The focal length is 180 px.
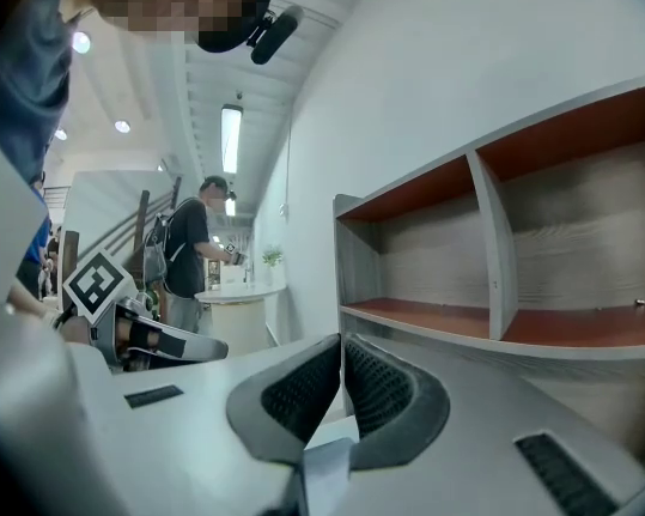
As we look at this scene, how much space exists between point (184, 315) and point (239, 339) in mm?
556

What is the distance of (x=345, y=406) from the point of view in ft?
1.26

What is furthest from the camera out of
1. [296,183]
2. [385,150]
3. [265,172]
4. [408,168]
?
[265,172]

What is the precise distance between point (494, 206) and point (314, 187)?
854mm

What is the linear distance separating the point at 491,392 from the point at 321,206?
0.84 metres

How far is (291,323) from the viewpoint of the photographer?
128.7 centimetres

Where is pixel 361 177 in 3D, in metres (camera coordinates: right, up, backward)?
(0.123, 0.259, -0.540)

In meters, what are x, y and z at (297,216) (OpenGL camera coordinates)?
(-0.164, 0.267, -1.144)

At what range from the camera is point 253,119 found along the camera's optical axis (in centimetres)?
170.5

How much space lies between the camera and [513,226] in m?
0.18

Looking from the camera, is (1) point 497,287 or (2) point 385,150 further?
(2) point 385,150

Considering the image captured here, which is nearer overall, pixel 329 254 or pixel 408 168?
pixel 408 168

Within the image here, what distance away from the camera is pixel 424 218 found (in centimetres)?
33.4

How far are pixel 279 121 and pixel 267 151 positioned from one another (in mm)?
599

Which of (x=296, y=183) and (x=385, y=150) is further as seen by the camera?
(x=296, y=183)

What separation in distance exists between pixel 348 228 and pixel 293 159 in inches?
44.88

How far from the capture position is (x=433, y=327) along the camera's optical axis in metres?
0.20

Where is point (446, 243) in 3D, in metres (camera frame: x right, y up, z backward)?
(0.232, 0.025, -0.291)

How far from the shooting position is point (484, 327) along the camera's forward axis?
161mm

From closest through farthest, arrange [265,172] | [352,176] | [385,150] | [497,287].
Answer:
[497,287] → [385,150] → [352,176] → [265,172]

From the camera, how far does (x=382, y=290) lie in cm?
45.5

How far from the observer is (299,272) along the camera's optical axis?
109.4cm

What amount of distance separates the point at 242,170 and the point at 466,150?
10.778 ft
